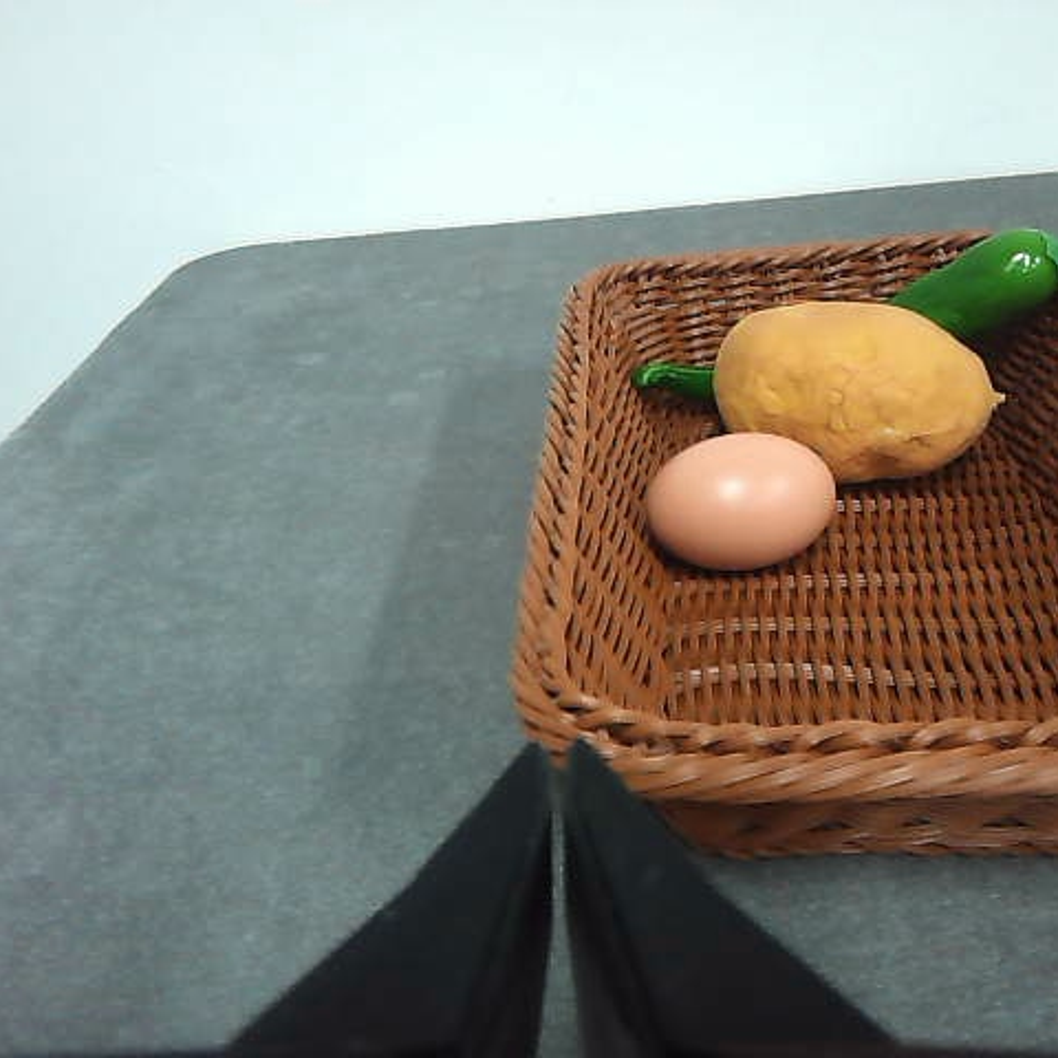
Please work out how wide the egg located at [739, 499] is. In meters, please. 0.060 m
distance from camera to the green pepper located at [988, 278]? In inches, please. 14.5 in
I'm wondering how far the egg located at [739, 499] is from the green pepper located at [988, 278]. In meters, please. 0.146 m
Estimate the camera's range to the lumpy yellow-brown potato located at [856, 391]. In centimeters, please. 32.6 cm
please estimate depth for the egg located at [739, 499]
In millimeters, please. 303 mm
